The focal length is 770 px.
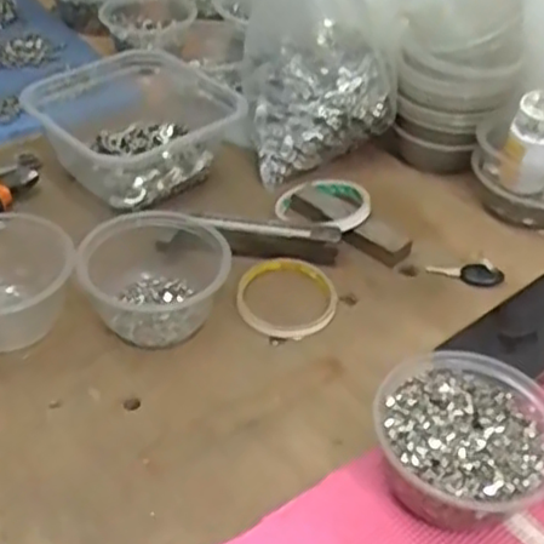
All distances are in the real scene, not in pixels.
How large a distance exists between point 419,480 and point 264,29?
52.0 centimetres

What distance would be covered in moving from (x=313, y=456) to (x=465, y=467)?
11.5 cm

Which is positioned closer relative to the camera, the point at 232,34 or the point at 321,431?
the point at 321,431

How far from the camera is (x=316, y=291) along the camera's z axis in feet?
2.15

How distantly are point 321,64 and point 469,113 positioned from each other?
0.15 meters

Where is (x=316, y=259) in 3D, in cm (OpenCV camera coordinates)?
(3.9, -1.0, 67.6)

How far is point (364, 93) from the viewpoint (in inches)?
29.87

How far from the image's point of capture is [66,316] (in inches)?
23.67

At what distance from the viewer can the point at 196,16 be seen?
36.66 inches

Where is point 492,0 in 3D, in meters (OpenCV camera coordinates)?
(0.197, -0.243, 0.719)

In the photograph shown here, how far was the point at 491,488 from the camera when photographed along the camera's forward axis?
44.3 centimetres

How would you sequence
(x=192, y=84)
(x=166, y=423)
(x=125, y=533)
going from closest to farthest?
(x=125, y=533)
(x=166, y=423)
(x=192, y=84)

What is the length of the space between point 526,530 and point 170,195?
430 mm

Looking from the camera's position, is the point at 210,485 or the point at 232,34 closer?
the point at 210,485

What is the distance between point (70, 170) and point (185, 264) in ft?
0.57

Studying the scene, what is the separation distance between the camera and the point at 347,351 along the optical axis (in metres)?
0.61

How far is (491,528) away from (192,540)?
186mm

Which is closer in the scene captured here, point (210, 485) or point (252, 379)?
point (210, 485)

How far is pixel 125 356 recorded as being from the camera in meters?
0.58

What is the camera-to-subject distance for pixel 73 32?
975mm

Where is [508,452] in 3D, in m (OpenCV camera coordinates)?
(0.142, 0.109, 0.469)

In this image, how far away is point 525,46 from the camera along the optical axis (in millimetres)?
736

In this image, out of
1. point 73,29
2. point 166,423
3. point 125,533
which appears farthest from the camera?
point 73,29
